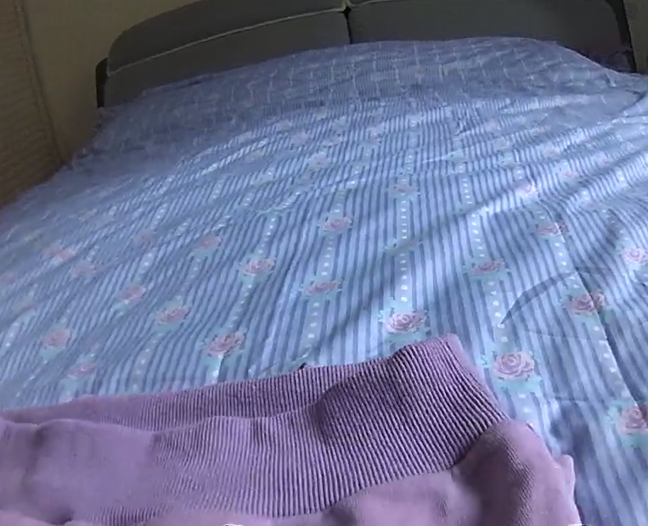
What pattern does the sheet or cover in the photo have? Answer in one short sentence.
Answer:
It has blue and white stripes with pink roses.
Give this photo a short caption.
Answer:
Purple garment on a bed
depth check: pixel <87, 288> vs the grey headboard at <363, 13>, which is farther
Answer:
the grey headboard at <363, 13>
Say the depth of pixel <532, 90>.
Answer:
about 965mm
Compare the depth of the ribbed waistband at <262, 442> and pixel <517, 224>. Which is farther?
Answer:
pixel <517, 224>
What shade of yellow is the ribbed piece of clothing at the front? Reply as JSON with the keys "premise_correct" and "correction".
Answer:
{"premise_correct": false, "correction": "The ribbed piece of clothing is purple, not yellow."}
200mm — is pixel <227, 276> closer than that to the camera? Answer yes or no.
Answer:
no
